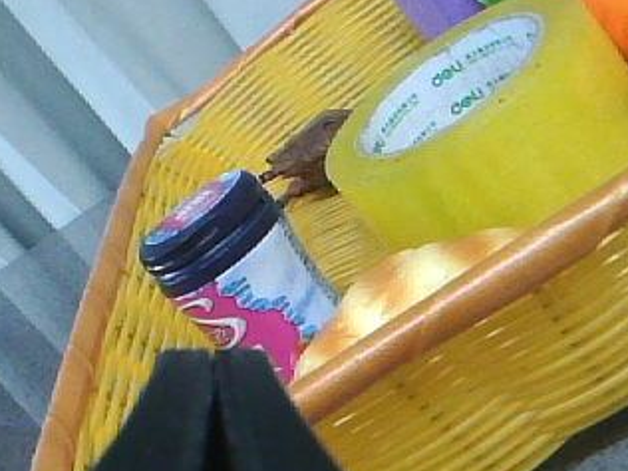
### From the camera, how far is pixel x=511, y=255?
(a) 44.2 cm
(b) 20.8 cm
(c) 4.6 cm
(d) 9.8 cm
b

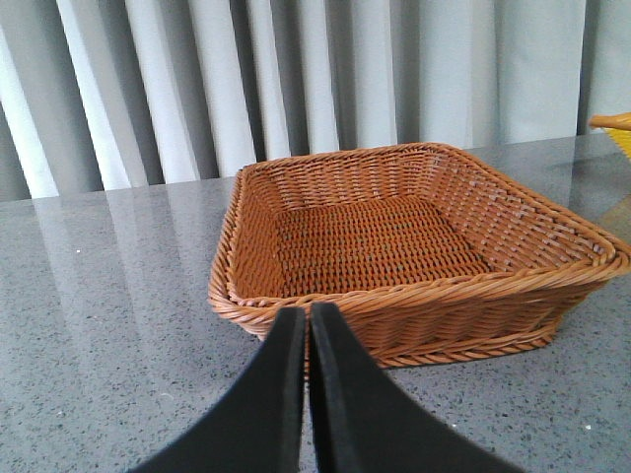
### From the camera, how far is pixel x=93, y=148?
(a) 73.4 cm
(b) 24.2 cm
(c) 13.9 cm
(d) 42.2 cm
a

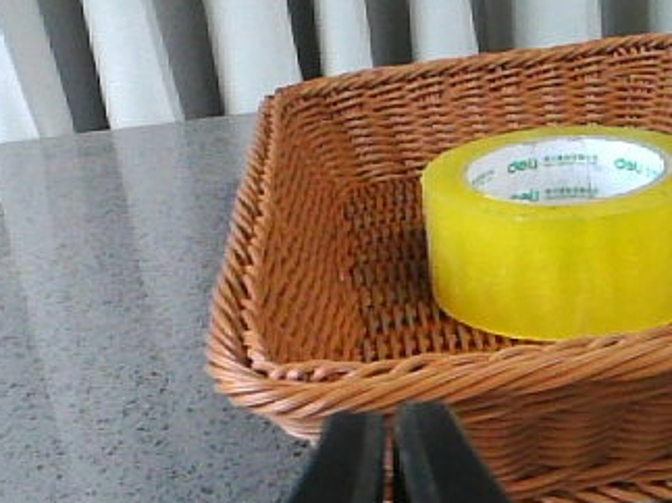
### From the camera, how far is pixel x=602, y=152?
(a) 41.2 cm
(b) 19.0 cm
a

